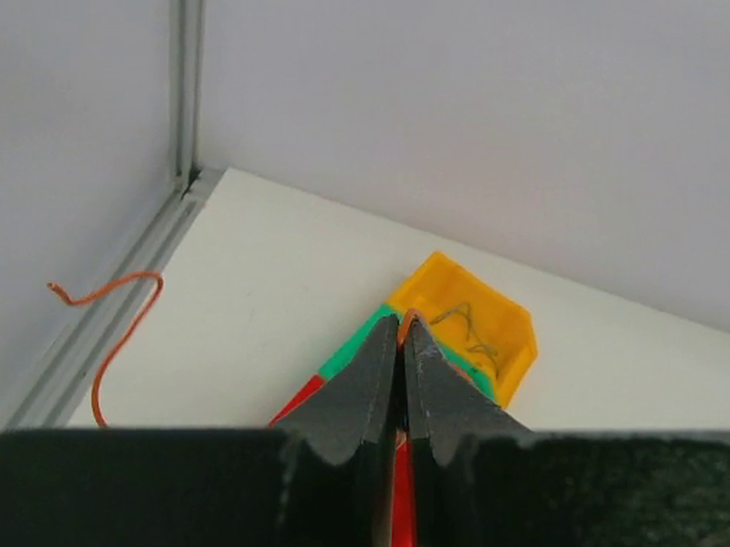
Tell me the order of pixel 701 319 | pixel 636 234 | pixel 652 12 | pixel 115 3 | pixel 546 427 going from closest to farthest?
pixel 115 3, pixel 652 12, pixel 546 427, pixel 636 234, pixel 701 319

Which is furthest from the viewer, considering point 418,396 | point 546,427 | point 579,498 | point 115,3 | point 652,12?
point 546,427

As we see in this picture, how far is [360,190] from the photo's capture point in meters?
0.80

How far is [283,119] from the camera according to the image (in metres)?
0.74

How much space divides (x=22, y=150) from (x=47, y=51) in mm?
78

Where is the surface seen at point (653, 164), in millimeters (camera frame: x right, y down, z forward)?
(360, -136, 680)

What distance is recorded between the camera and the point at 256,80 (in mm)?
701

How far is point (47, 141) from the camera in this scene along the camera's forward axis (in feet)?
1.60

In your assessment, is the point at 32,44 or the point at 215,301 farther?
the point at 215,301

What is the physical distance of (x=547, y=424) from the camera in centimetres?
67.9

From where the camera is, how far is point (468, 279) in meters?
0.70

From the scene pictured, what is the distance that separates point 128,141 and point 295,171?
231 mm

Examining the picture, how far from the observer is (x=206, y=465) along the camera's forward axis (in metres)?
0.03

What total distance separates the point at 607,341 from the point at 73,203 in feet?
2.25

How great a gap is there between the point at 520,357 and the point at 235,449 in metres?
0.68

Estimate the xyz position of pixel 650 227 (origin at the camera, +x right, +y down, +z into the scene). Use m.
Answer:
(0.393, -0.064, 0.752)

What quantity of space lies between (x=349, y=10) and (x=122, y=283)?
1.315 ft

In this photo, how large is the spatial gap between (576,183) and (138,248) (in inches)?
22.10

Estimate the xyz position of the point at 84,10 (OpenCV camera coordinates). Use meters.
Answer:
(-0.229, -0.215, 0.476)

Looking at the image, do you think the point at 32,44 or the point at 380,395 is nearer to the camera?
the point at 380,395

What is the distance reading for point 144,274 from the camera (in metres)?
0.68

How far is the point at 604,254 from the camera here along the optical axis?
2.641ft

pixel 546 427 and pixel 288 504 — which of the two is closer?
pixel 288 504
